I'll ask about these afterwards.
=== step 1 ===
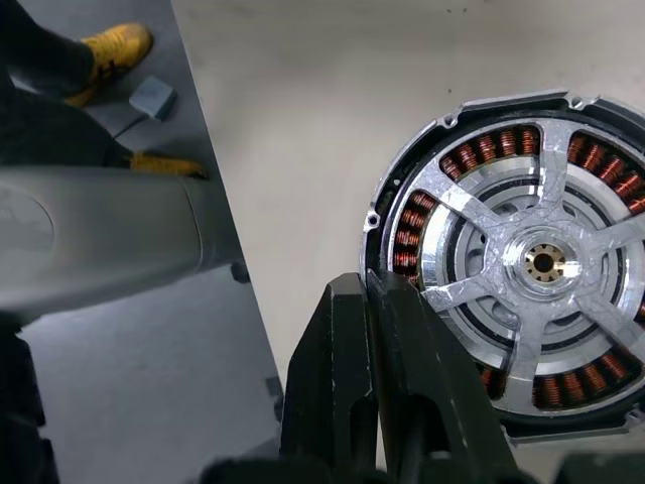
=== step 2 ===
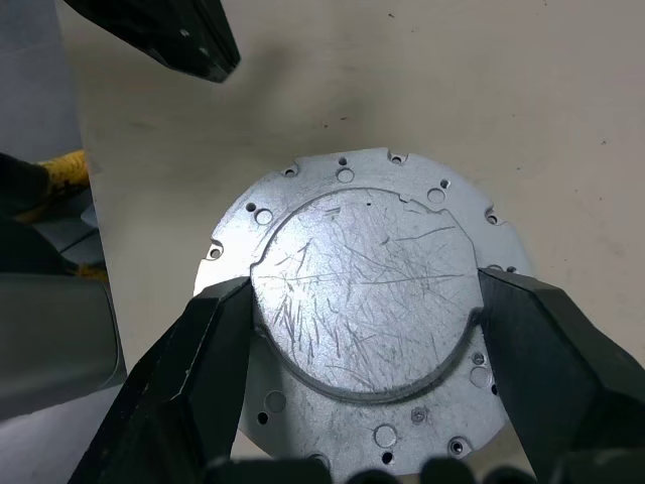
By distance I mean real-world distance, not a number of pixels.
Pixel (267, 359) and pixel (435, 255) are 1.9 inches apart.
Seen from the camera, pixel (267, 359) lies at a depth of 3.8 inches.
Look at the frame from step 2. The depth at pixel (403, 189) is 4.2 inches.
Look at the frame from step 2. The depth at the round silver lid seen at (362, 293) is 3.8 inches.
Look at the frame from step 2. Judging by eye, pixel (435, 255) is 4.0 inches from the camera.
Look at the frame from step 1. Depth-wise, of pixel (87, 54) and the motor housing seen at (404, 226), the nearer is the motor housing seen at (404, 226).
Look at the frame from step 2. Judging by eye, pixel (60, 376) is 10.0 inches from the camera.
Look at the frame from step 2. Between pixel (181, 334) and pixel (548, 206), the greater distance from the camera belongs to pixel (548, 206).
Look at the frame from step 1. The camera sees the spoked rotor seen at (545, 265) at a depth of 3.7 inches.
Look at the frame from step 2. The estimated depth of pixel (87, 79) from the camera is 6.7 inches.
